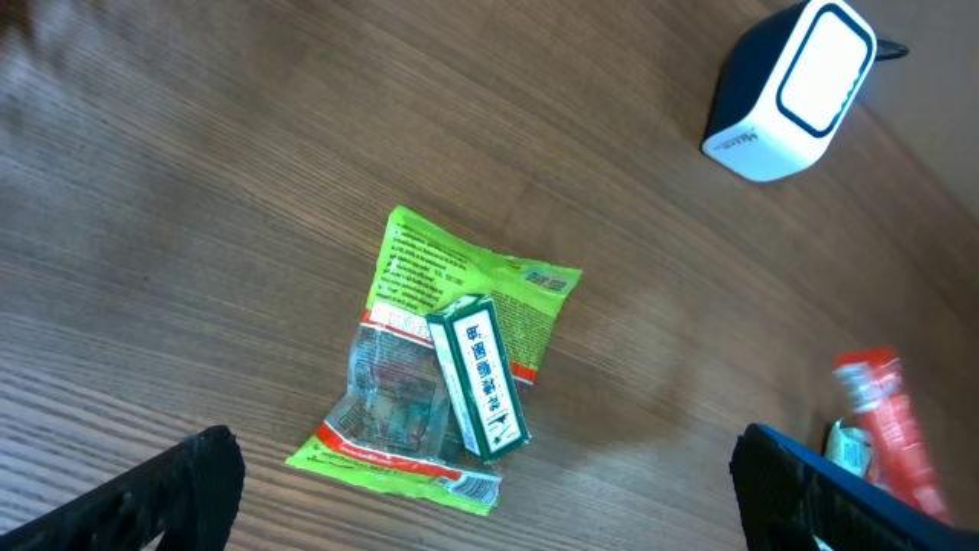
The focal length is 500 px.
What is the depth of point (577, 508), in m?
0.38
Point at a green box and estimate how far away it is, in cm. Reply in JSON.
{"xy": [464, 326], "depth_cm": 28.4}
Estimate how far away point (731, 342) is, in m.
0.45
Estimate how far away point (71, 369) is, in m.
0.25
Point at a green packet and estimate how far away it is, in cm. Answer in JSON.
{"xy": [386, 444], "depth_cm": 28.1}
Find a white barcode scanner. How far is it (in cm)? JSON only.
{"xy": [800, 60], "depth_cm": 37.1}
